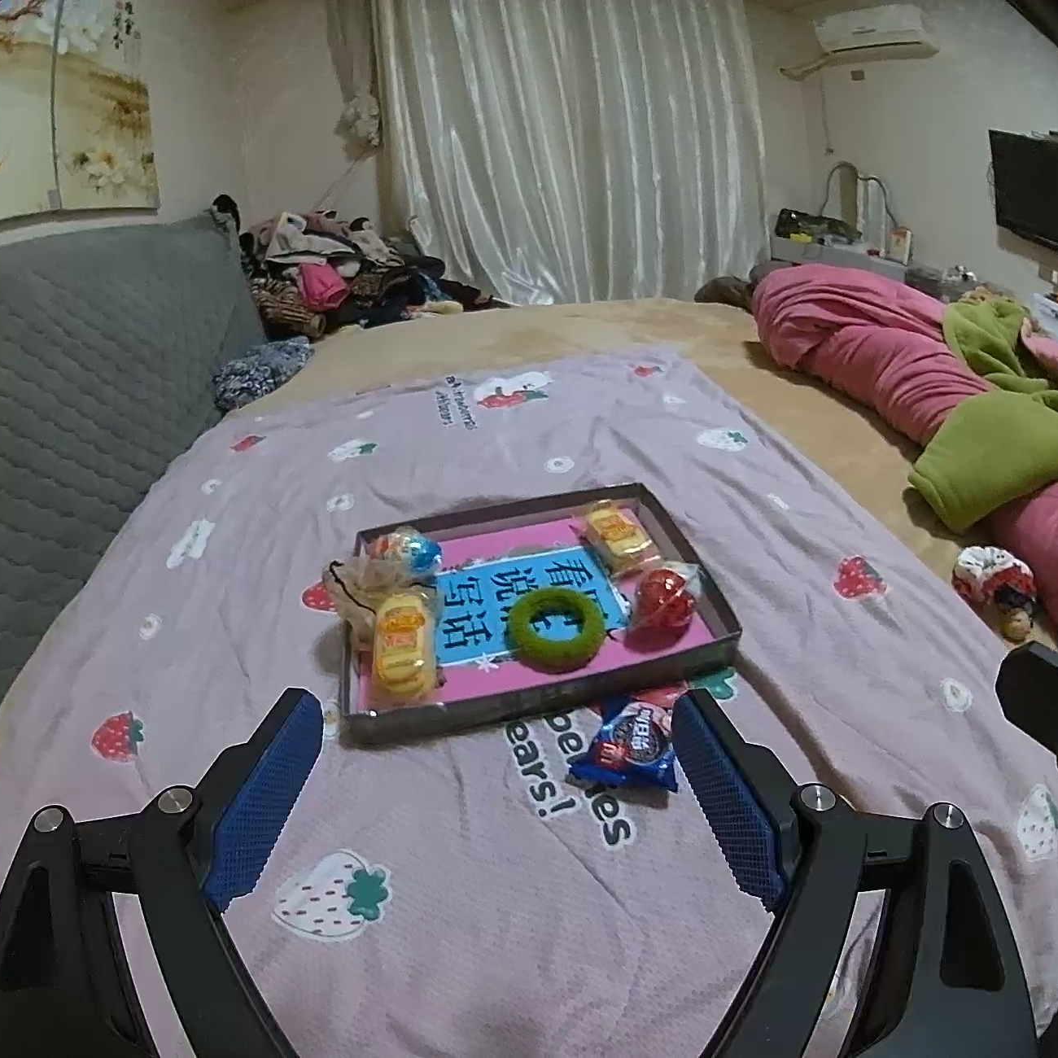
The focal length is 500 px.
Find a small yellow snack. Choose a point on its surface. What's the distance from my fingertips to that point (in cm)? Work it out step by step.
Where the fingertips would meet: pixel (501, 689), depth ~ 13.1 cm
Small yellow snack: pixel (403, 622), depth ~ 35.7 cm
Forward = object depth - fingertip depth = 35.7 - 13.1 = 22.6 cm
Right of the fingertips ~ -7.1 cm
Down from the fingertips ~ 1.2 cm
Total distance = sqrt(forward**2 + right**2 + down**2) = sqrt(22.6**2 + (-7.1)**2 + 1.2**2) = 23.7 cm
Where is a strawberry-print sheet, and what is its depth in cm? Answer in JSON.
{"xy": [448, 898], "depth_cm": 24.2}
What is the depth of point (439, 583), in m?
0.472
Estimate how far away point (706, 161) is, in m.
2.022
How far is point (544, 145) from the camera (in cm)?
187.0
